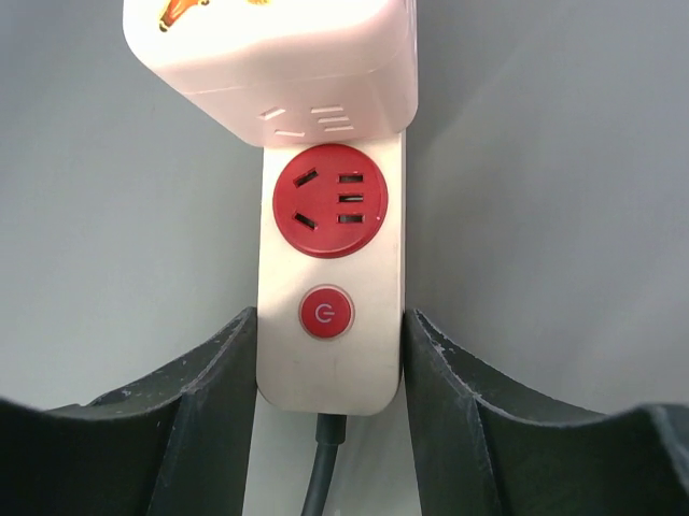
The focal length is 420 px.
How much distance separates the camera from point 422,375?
4.52 inches

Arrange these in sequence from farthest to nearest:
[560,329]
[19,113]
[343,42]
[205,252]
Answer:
[19,113]
[205,252]
[560,329]
[343,42]

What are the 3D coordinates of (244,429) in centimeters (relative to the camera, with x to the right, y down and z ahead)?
(-2.8, 4.7, 11.8)

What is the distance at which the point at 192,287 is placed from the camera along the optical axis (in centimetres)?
16.8

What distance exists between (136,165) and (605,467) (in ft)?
0.615

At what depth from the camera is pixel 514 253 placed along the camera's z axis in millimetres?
147

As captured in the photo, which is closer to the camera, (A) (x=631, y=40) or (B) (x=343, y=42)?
(B) (x=343, y=42)

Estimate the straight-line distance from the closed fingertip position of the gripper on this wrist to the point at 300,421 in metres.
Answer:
0.042

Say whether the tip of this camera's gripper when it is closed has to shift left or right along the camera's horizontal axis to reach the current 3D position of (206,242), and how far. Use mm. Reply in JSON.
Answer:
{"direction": "left", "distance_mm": 52}

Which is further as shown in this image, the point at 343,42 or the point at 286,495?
the point at 286,495

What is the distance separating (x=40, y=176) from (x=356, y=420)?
173mm

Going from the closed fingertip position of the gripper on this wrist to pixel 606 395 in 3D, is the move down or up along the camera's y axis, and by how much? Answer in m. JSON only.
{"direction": "down", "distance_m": 0.024}

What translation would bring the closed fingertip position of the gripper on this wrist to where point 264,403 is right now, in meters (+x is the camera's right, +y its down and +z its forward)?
(-0.027, 0.034, 0.010)

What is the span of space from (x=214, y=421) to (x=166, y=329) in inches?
3.51

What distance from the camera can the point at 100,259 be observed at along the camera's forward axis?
176mm

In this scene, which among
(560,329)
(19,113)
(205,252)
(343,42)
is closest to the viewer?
(343,42)

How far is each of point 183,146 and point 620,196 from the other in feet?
0.544

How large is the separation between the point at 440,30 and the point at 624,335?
127 mm

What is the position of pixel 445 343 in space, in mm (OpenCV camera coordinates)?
(26, 21, 110)

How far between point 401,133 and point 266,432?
117 millimetres

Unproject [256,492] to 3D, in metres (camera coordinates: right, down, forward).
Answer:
(-0.033, 0.087, 0.157)

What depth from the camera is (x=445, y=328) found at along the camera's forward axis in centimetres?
15.0

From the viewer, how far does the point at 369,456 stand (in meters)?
0.151

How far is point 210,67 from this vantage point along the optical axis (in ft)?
0.269

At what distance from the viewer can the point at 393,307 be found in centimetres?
12.6

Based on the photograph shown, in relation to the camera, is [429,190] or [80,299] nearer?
[429,190]

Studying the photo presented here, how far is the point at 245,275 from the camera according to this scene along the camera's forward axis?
164 millimetres
